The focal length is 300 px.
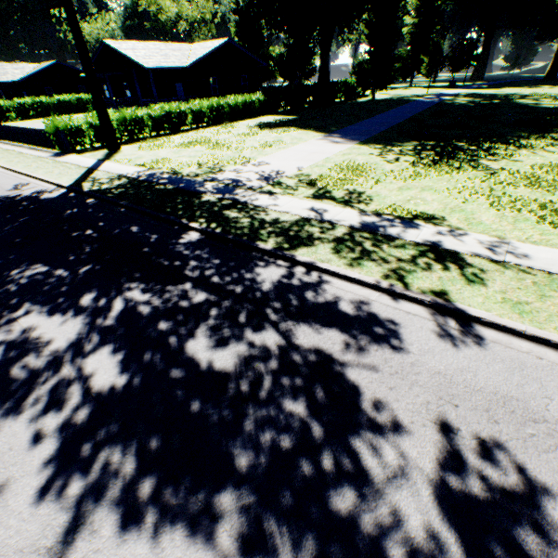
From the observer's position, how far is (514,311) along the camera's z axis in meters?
4.94

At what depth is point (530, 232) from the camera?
742cm

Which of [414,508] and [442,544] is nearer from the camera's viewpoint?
[442,544]

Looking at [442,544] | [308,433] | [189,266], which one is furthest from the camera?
[189,266]

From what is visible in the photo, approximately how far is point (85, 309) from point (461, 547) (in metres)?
6.27

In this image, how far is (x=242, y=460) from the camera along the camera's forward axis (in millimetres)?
3236

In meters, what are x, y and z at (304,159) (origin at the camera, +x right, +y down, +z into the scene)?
(1.21, -5.85, 14.66)

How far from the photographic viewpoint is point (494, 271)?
5.91 m

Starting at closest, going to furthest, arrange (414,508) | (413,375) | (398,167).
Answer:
(414,508)
(413,375)
(398,167)

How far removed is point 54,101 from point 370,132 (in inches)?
1857

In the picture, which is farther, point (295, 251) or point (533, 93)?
point (533, 93)

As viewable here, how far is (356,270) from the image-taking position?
6.11m

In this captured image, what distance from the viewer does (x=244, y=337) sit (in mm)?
4790

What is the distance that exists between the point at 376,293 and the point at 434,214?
4.45 metres

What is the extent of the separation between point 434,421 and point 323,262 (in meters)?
3.65

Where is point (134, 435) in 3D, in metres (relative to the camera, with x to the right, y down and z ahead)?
(-1.74, 1.88, 3.49)

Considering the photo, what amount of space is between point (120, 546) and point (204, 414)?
1383mm

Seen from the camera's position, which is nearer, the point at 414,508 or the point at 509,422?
the point at 414,508

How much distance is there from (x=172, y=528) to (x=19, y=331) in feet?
14.6

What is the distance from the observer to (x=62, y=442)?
3454mm

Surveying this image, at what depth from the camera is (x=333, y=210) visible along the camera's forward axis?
8.85 meters

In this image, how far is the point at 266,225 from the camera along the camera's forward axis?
8.15 m

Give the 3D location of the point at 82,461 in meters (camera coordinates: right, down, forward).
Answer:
(-2.22, 2.06, 3.26)
